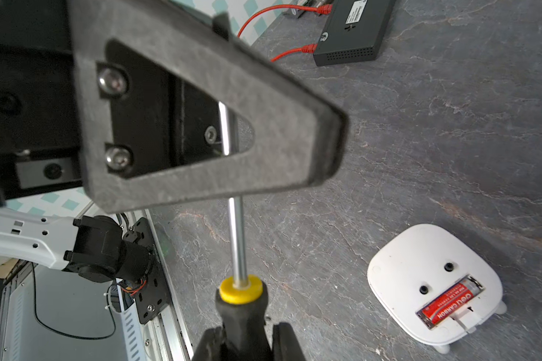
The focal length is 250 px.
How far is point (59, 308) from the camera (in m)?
0.59
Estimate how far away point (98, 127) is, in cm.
8.7
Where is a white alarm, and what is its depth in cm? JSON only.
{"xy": [434, 286], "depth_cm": 23.2}
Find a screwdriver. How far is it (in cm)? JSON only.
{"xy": [240, 290], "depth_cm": 8.2}
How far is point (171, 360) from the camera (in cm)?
38.9
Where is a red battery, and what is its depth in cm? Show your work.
Pixel: (450, 304)
Opposite edges: (423, 321), (476, 280)
Size in pixels = sqrt((476 - 423)^2 + (321 - 280)^2) = 67 px
Real size ≈ 5.6 cm
Depth = focal length * real size / size in pixels = 250 * 5.6 / 67 = 20.9 cm
